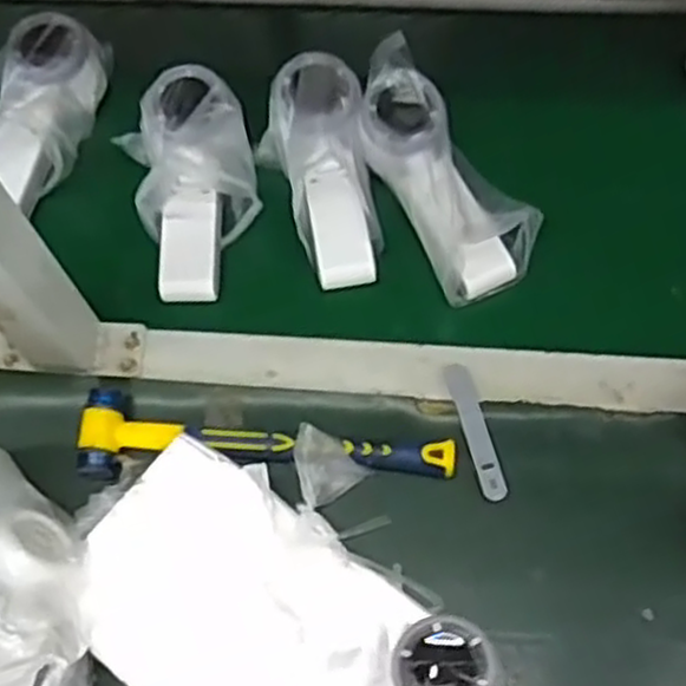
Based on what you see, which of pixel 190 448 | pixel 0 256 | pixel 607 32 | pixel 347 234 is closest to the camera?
pixel 0 256

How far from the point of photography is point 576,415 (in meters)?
0.588

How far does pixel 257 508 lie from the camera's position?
534mm

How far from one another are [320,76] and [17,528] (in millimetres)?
377

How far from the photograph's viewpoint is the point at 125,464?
57.8cm

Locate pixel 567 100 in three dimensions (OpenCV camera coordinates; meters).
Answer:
(0.222, -0.236, 0.896)

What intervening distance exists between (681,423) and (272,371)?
11.03 inches

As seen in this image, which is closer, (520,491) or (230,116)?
(520,491)

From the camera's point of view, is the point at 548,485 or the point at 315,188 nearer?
the point at 548,485

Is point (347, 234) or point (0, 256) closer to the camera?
point (0, 256)

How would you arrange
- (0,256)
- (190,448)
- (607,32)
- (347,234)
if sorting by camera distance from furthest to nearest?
(607,32) → (347,234) → (190,448) → (0,256)

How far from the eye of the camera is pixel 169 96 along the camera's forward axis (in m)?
0.665

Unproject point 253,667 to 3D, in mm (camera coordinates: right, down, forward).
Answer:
(-54, 195, 514)

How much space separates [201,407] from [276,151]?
201 mm

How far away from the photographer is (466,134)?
95.3 centimetres

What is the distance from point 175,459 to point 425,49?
1.843 ft

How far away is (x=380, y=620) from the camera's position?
52.1cm

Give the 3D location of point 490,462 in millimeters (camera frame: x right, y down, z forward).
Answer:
(98, 80, 582)

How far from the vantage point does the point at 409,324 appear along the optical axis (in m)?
0.659

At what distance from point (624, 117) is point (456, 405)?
415mm

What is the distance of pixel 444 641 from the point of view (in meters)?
0.470

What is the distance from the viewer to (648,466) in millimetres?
571

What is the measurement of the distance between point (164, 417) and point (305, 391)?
0.323ft
